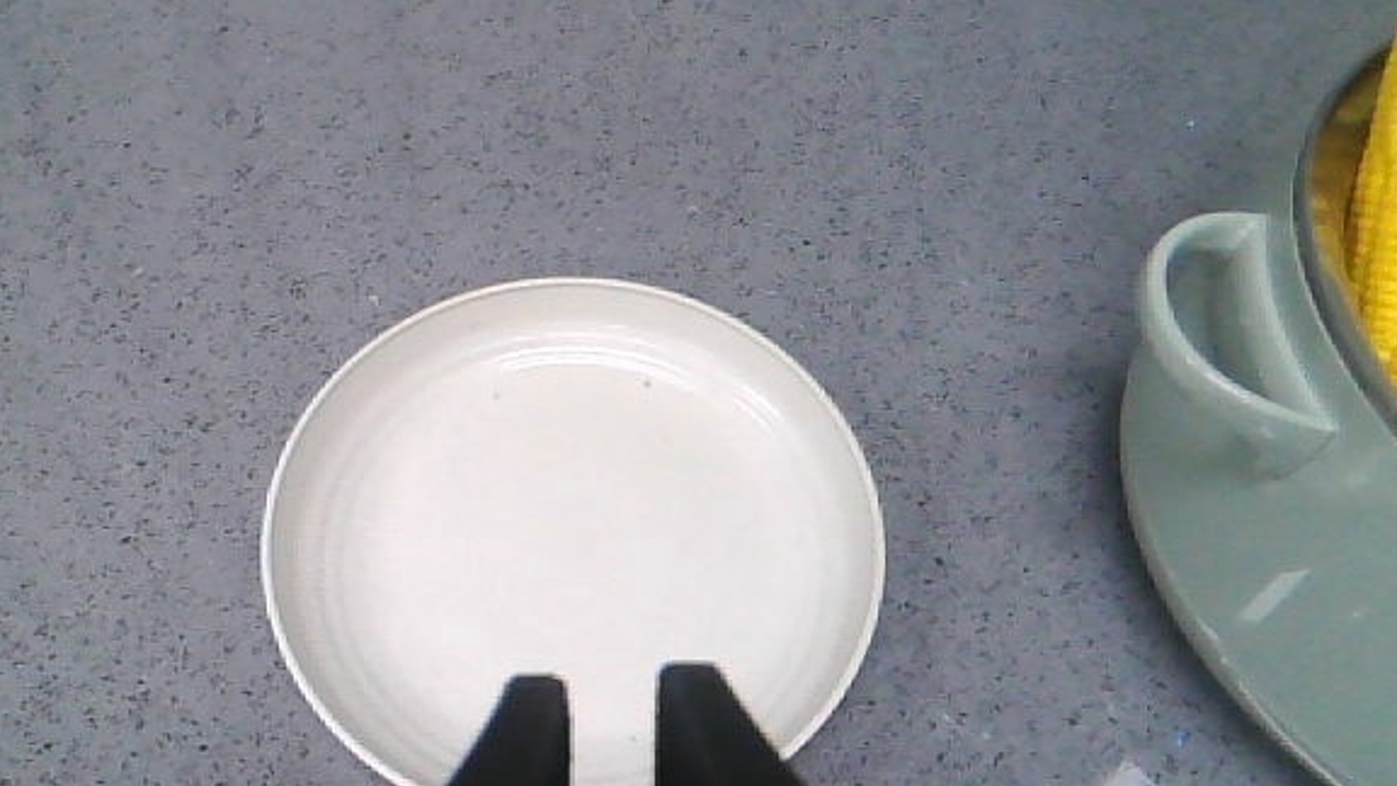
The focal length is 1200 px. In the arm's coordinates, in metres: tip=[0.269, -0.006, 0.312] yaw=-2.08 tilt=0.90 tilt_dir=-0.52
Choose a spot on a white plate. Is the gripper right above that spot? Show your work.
White plate: pixel (573, 476)
Where the gripper would land: (612, 751)
Gap right in the picture ≈ -0.002 m
Gap up in the picture ≈ 0.164 m
Picture right, in the arm's axes = (cos(yaw), sin(yaw)) = (cos(-2.08), sin(-2.08)) = (-0.487, -0.873)
Picture up, in the arm's axes = (-sin(yaw), cos(yaw)) = (0.873, -0.487)
Move = gap right × picture right + gap up × picture up = -0.002 × (-0.487, -0.873) + 0.164 × (0.873, -0.487) = (0.144, -0.078) m
New position = tip + move = (0.269, -0.006) + (0.144, -0.078) = (0.413, -0.084) m
Length of the move = √(0.144² + (-0.078)²) = 0.164 m
Lined up (within 0.02 m)? 0.164 ≥ 0.02, so no
